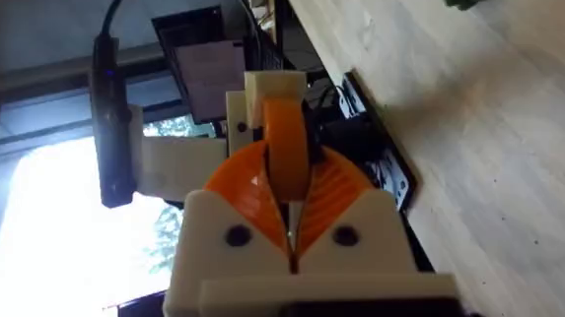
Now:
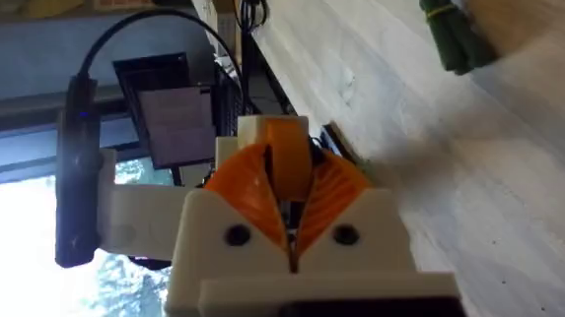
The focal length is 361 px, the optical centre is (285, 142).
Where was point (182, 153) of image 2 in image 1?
[220, 106]
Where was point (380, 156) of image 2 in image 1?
[396, 100]
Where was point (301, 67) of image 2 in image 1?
[323, 13]
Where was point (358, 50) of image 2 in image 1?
out of view
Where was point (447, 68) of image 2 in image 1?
[448, 3]
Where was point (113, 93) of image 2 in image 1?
[157, 50]
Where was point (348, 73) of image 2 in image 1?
[366, 16]
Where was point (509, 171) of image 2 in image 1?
[510, 109]
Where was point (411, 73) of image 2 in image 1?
[422, 12]
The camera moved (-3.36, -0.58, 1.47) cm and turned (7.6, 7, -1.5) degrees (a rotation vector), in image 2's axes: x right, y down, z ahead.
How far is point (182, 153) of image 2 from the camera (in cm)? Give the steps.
Match in image 1: (220, 106)
Lens distortion: small
Corrected for the turn = (220, 106) rotated by (-7.6, -7, 1.5) degrees = (174, 151)
Parallax in x = 174 − 182 = -8 px, too small to triangulate
Estimated depth ≈ 124.6 cm
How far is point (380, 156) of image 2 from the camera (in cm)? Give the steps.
Match in image 1: (396, 100)
Lens distortion: small
Corrected for the turn = (396, 100) rotated by (-7.6, -7, 1.5) degrees = (349, 151)
Parallax in x = 349 − 380 = -31 px
Pixels from centre = 349 − 285 = 64 px
Depth = (focal length × move right − pixels from centre × move ahead) ÷ parallax = (361 × (-3.36) − 64 × 1.47) ÷ (-31) = (-1212.96 − 94.08) ÷ (-31) = -1307.04 ÷ (-31) = 42.2 cm
